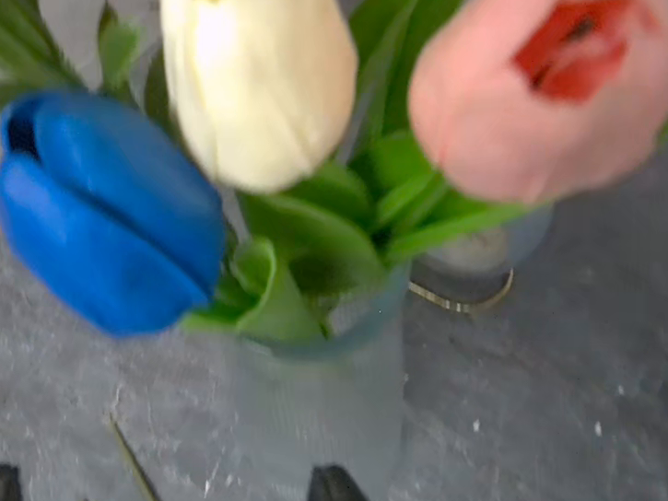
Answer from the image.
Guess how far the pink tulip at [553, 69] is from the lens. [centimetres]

8.7 centimetres

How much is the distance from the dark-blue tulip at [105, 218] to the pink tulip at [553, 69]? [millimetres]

62 millimetres

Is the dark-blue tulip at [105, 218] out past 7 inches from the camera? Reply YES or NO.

NO

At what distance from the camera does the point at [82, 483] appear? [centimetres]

35.5 centimetres

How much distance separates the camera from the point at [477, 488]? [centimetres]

36.8 centimetres

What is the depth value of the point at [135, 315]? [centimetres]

9.6 centimetres

